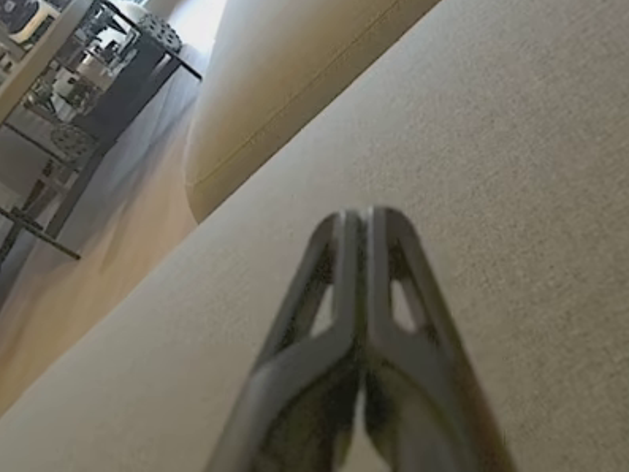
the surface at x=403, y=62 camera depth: 41.0cm.
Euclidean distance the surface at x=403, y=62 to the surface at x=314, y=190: 8.7cm.
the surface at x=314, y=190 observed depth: 39.0cm.
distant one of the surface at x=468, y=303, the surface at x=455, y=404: The surface at x=468, y=303.
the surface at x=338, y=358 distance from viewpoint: 7.8cm.
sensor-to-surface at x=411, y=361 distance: 7.7cm.
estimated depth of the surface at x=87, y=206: 273.5cm.
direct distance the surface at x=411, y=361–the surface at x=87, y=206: 277.5cm.
